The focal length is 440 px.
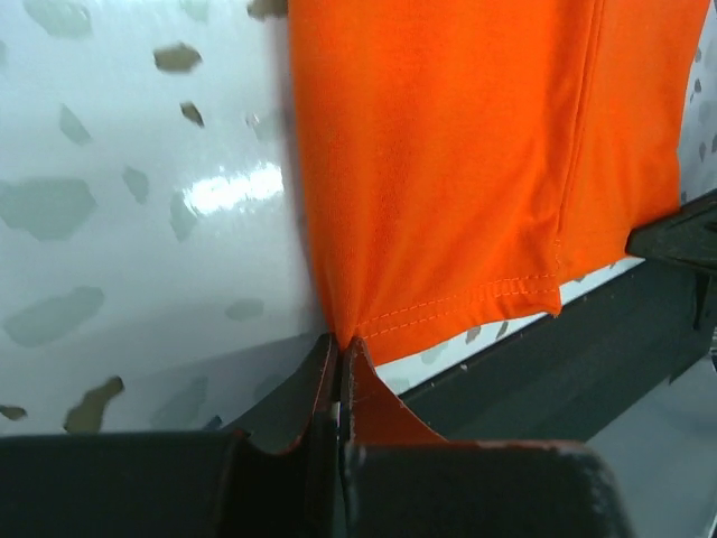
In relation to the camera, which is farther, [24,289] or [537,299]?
[537,299]

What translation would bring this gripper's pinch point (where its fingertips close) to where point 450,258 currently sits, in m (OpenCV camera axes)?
(0.040, -0.030, 0.017)

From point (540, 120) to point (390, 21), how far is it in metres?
0.08

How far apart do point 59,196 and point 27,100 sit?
0.066 ft

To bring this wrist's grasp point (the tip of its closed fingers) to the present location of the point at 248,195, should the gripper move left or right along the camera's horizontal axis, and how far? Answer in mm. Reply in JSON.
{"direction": "left", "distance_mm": 24}

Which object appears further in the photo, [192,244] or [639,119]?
[639,119]

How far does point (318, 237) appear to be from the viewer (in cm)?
13.4

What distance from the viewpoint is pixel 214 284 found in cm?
12.4

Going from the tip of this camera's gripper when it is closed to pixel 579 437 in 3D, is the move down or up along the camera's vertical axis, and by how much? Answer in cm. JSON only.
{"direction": "down", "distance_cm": 8.2}

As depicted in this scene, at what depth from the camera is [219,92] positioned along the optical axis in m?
0.11

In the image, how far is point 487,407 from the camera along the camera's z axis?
214mm

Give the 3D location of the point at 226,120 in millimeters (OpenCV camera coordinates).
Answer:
(-36, -39, 112)

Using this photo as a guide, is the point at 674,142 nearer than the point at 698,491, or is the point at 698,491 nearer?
the point at 674,142

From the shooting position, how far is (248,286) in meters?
0.13

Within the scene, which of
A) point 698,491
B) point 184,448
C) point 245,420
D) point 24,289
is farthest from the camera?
point 698,491

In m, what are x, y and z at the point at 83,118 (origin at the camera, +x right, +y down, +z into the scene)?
(-0.062, -0.034, 0.096)

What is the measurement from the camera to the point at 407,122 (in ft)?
0.45

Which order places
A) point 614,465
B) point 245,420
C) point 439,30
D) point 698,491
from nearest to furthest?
point 245,420
point 439,30
point 614,465
point 698,491

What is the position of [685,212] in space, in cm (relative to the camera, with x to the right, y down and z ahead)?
(16.2, -3.1, 21.9)

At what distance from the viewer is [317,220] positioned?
0.13m

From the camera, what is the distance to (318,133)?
0.400ft

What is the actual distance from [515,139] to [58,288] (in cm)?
15.5

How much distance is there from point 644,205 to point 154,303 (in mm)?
236

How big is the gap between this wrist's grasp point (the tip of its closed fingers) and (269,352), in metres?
0.02

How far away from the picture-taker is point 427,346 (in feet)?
0.56

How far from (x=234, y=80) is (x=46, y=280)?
0.217 ft

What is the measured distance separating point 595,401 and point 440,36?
9.65 inches
